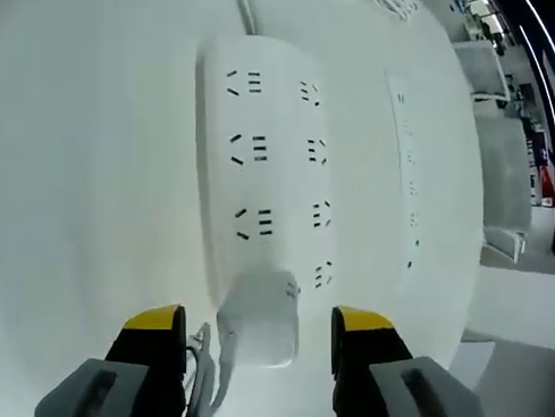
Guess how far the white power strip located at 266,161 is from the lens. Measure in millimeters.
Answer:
141 millimeters
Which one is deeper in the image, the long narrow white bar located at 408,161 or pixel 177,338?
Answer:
the long narrow white bar located at 408,161
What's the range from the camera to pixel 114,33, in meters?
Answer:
0.109 meters
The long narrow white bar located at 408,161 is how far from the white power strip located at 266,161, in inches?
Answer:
8.8 inches
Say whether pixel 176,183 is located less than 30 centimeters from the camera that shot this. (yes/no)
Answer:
yes
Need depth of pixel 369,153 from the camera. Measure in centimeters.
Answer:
23.3 centimeters
